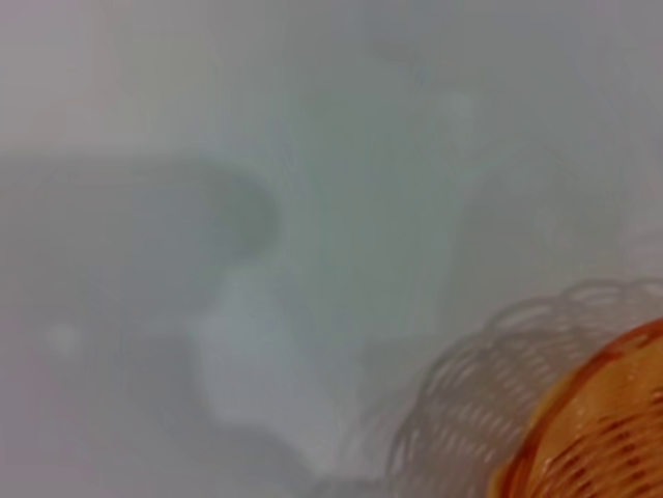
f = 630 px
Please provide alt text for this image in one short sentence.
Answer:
Part of an orange-brown woven basket appears at the lower right of a plain grey surface.
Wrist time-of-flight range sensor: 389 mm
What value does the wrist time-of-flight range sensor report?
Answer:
389 mm
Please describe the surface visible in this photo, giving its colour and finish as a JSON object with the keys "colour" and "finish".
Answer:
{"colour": "grey", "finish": "smooth and slightly reflective"}
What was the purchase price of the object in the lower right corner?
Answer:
The price of that object cannot be determined from the photo.
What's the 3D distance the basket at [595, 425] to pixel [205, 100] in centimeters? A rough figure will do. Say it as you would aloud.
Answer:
Eighteen centimetres
